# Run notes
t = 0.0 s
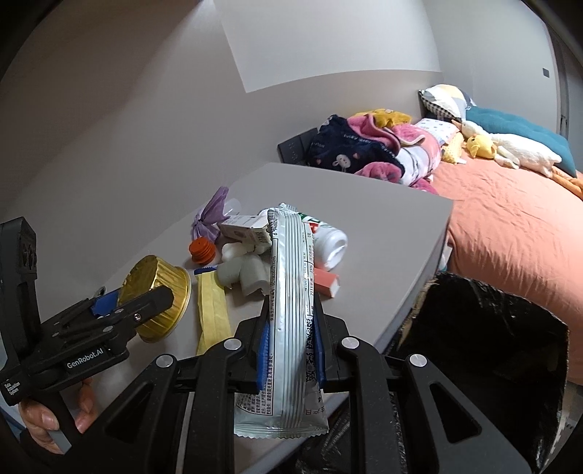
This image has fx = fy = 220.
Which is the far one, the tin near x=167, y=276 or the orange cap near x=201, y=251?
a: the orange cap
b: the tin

a: the orange cap

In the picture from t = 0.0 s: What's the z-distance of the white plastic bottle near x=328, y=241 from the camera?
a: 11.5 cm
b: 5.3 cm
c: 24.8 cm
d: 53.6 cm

c: 24.8 cm

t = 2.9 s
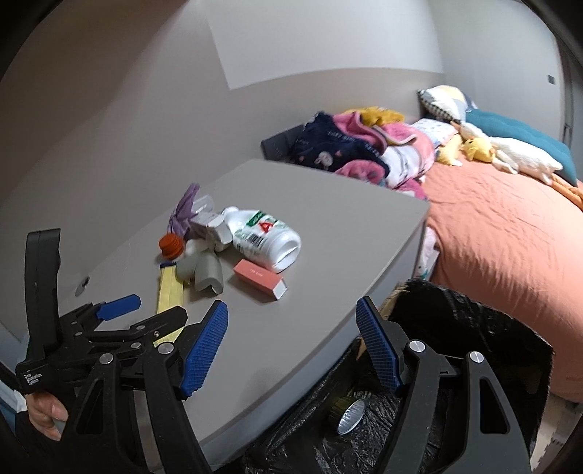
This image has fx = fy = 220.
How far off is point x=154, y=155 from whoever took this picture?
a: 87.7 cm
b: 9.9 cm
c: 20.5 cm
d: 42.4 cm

d: 42.4 cm

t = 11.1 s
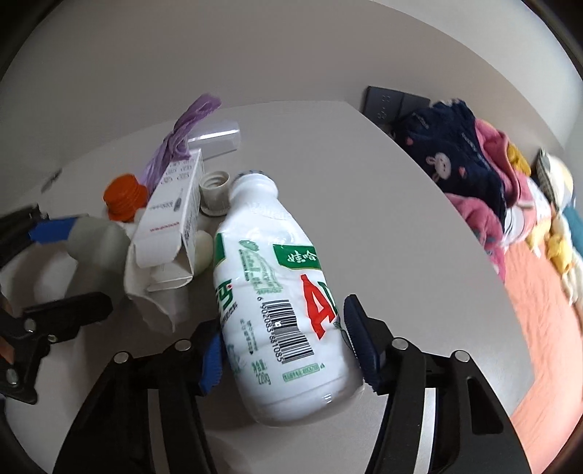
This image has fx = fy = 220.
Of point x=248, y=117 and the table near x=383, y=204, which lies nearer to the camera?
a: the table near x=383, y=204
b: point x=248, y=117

a: the table near x=383, y=204

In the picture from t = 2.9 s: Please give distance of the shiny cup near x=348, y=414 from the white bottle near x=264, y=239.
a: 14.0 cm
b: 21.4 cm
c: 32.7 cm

c: 32.7 cm

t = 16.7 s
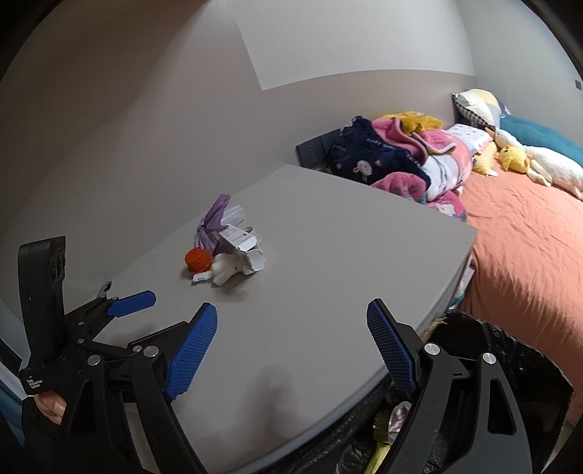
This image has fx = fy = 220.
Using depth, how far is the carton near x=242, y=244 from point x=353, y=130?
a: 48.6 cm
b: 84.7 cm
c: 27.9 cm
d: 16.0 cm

a: 48.6 cm

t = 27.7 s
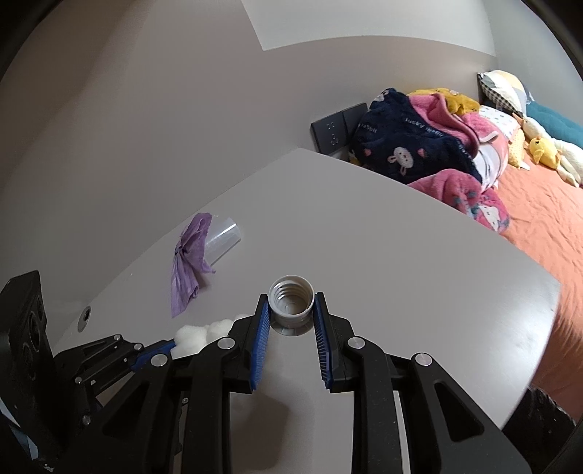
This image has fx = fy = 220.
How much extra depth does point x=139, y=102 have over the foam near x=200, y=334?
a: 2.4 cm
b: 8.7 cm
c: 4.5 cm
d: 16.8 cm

b: 8.7 cm

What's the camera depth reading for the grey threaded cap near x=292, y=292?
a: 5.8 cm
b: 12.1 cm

b: 12.1 cm

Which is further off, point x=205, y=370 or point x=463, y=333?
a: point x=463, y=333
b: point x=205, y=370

a: point x=463, y=333

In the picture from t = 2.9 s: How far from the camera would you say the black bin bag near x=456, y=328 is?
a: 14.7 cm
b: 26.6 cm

b: 26.6 cm

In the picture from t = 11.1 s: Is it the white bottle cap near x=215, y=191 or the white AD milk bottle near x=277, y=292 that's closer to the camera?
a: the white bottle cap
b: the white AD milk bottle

b: the white AD milk bottle

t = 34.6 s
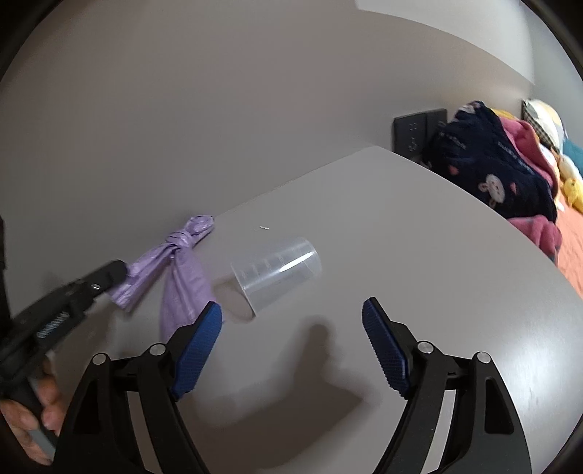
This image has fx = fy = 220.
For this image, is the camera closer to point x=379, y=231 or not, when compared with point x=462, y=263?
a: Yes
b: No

b: No

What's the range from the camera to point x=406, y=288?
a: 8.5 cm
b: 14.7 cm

b: 14.7 cm

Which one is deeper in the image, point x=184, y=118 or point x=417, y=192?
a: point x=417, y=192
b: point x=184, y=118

a: point x=417, y=192

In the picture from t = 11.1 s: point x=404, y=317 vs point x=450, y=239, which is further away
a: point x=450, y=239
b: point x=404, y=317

a: point x=450, y=239

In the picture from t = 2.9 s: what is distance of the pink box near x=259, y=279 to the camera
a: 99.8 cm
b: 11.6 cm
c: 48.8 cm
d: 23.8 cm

d: 23.8 cm

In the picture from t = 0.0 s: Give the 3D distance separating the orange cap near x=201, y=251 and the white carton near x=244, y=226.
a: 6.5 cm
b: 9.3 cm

b: 9.3 cm

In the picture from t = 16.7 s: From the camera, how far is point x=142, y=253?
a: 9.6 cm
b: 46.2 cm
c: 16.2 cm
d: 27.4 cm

b: 46.2 cm

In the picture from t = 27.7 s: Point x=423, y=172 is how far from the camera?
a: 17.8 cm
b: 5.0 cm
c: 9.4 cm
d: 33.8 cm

d: 33.8 cm

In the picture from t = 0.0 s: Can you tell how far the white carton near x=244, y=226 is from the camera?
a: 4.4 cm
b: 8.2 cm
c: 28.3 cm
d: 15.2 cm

c: 28.3 cm

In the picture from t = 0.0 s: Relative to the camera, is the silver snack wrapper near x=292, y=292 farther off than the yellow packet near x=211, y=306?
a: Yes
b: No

b: No

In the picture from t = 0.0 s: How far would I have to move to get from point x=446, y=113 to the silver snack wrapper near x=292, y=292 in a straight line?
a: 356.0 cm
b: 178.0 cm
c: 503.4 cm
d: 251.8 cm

b: 178.0 cm

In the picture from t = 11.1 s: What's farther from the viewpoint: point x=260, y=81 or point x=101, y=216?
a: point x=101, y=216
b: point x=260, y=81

b: point x=260, y=81

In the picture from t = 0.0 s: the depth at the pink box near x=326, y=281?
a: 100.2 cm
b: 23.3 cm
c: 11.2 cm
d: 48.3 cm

b: 23.3 cm

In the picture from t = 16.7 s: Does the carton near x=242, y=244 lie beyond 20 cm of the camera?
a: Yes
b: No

a: Yes

